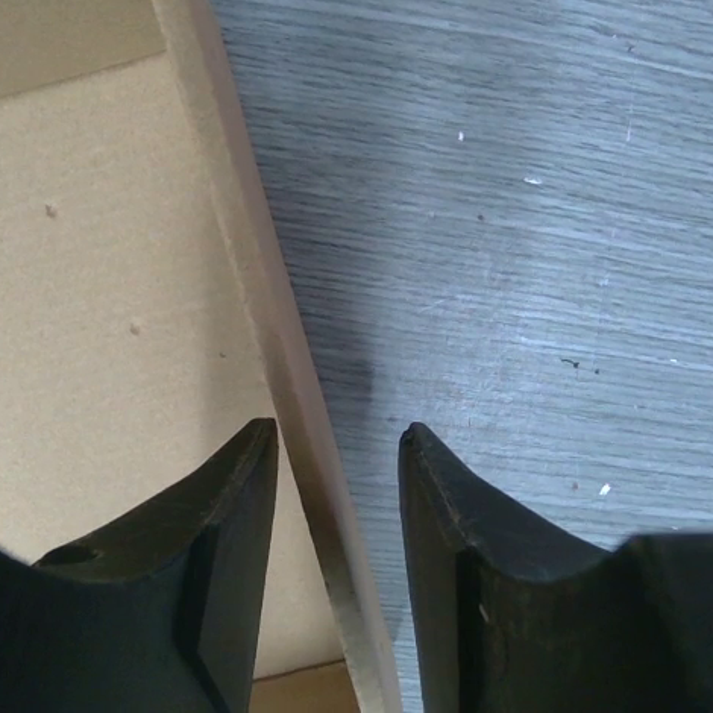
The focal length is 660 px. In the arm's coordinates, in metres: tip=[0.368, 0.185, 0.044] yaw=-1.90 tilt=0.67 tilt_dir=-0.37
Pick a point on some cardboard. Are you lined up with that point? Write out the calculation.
Cardboard: pixel (8, 325)
Spot straight below the gripper: (332, 399)
Error right in the picture ≈ -0.085 m
Error up in the picture ≈ 0.022 m
Picture right, in the arm's axes = (cos(yaw), sin(yaw)) = (cos(-1.90), sin(-1.90)) = (-0.323, -0.946)
Picture up, in the arm's axes = (-sin(yaw), cos(yaw)) = (0.946, -0.323)
Move = error right × picture right + error up × picture up = -0.085 × (-0.323, -0.946) + 0.022 × (0.946, -0.323) = (0.048, 0.073) m
New position = tip + move = (0.368, 0.185) + (0.048, 0.073) = (0.416, 0.258) m
Length of the move = √(0.048² + 0.073²) = 0.087 m
Lined up (within 0.02 m)? 0.087 ≥ 0.02, so no
